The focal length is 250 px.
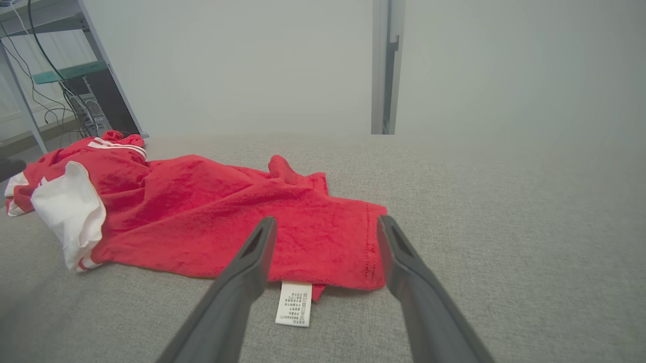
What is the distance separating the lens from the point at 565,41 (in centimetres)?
49.6

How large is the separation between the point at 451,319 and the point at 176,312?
0.651 ft

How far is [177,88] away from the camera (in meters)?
0.853

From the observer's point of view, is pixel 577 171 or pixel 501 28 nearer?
pixel 577 171

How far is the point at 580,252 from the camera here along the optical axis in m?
0.185

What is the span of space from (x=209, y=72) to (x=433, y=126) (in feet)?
2.301

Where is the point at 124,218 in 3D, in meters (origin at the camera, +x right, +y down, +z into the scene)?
(-0.201, 0.016, 0.249)

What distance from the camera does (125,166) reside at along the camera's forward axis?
0.263 meters

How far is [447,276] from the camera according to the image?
18.2cm

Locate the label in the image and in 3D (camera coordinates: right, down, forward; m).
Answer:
(293, 303), at (-0.020, 0.071, 0.173)

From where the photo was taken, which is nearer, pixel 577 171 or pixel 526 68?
pixel 577 171

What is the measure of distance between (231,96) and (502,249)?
84.8 cm

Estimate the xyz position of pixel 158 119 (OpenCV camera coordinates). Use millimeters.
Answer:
(-639, -324, 959)

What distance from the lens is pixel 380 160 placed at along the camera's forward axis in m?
0.333

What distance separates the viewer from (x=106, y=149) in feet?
0.932

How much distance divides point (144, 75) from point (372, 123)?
2.689 feet

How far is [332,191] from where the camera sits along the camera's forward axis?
0.910 ft

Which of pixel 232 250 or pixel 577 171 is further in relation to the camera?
pixel 577 171
